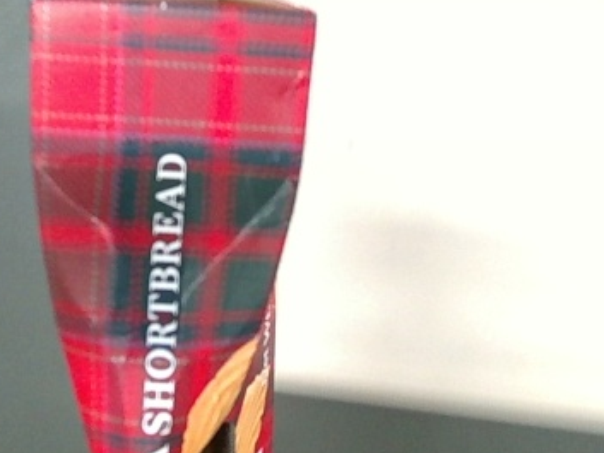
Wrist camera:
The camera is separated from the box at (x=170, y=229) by 3.9 in.
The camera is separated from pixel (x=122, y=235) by 3.9 in.
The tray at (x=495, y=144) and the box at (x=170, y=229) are 11.1 in apart.
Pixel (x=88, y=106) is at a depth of 3.6 in.
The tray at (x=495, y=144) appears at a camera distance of 13.9 in.
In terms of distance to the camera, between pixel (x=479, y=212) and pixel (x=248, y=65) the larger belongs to pixel (x=479, y=212).
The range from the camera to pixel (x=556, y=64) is 13.8 in.
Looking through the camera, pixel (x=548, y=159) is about 14.2 in away.
